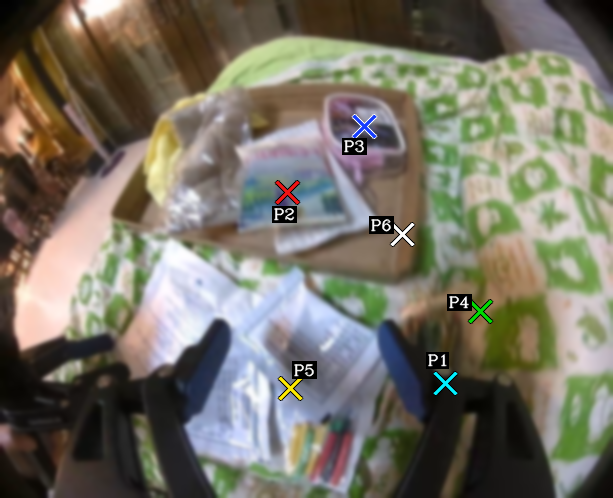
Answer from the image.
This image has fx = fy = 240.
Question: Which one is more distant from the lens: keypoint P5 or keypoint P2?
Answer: Keypoint P2, I'd say.

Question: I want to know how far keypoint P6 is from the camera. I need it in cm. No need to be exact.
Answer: Roughly 15 cm from the viewpoint.

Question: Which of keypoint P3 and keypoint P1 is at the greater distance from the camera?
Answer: Keypoint P3 is the farther one.

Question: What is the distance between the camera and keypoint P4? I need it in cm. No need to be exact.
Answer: 11 cm.

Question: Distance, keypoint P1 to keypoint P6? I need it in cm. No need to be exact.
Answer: Close to 11 cm.

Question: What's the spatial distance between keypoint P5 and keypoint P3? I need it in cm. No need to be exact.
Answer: About 21 cm, straight-line.

